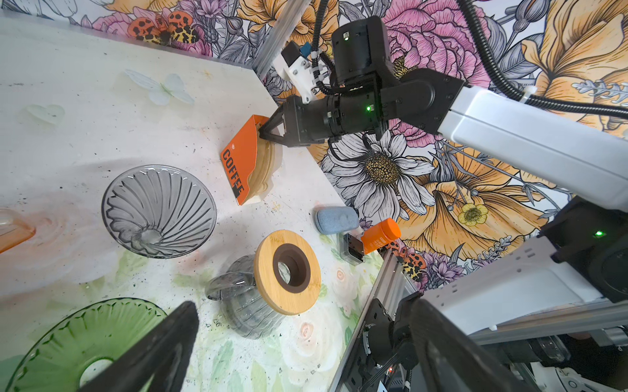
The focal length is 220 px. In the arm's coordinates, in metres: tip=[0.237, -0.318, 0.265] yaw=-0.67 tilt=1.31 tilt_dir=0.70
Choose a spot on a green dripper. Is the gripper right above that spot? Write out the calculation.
Green dripper: at (67, 335)
Where the gripper would land: (156, 381)
Offset right in the picture ≈ -0.084 m
Offset up in the picture ≈ 0.014 m
Picture right, in the arm's axes = (cos(yaw), sin(yaw)) = (cos(-0.67), sin(-0.67)) = (0.784, -0.621)
Picture up, in the arm's axes = (-sin(yaw), cos(yaw)) = (0.621, 0.784)
Move = offset right × picture right + offset up × picture up = -0.084 × (0.784, -0.621) + 0.014 × (0.621, 0.784) = (-0.057, 0.063) m
Target = tip + move = (0.237, -0.318) + (-0.057, 0.063) = (0.180, -0.255) m
Length of the move = √((-0.057)² + 0.063²) = 0.085 m
Lined up (within 0.02 m)? 0.085 ≥ 0.02, so no
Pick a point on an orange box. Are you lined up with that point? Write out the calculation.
Orange box: at (240, 159)
Where the gripper would land: (156, 381)
Offset right in the picture ≈ 0.002 m
Offset up in the picture ≈ 0.292 m
Picture right, in the arm's axes = (cos(yaw), sin(yaw)) = (cos(-0.67), sin(-0.67)) = (0.784, -0.621)
Picture up, in the arm's axes = (-sin(yaw), cos(yaw)) = (0.621, 0.784)
Move = offset right × picture right + offset up × picture up = 0.002 × (0.784, -0.621) + 0.292 × (0.621, 0.784) = (0.183, 0.228) m
Target = tip + move = (0.237, -0.318) + (0.183, 0.228) = (0.420, -0.090) m
Length of the move = √(0.183² + 0.228²) = 0.292 m
Lined up (within 0.02 m)? 0.292 ≥ 0.02, so no
